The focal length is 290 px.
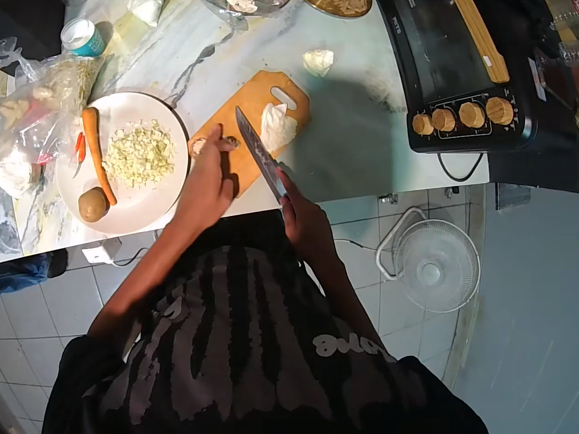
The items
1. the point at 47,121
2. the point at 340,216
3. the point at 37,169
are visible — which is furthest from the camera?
the point at 340,216

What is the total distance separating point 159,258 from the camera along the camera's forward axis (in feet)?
1.273

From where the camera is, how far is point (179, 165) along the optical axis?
1.514 feet

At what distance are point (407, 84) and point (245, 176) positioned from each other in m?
0.407

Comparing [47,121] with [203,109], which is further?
[203,109]

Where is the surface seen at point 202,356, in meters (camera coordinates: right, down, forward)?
(-0.069, 0.114, 0.207)

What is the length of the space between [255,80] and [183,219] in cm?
28.1

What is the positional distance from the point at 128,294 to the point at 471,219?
213.1cm

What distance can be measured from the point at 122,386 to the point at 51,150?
1.261 ft

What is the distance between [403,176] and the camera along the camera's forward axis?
0.594 meters

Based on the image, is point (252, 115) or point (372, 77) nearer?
point (252, 115)

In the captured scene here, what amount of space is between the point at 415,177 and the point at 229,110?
0.420 m

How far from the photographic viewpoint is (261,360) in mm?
221

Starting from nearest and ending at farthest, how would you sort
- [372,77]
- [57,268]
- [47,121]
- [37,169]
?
[47,121]
[37,169]
[372,77]
[57,268]

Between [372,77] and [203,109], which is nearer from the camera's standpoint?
[203,109]

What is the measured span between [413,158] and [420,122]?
0.108 metres

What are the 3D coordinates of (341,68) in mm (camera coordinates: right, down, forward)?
(116, -312, 537)

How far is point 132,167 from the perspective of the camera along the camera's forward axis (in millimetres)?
430

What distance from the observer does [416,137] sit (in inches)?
21.87

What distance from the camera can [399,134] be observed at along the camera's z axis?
1.911ft

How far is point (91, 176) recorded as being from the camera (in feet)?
1.394

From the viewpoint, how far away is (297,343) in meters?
0.246

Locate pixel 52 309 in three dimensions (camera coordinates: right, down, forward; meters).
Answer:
(-1.399, 0.526, 1.201)
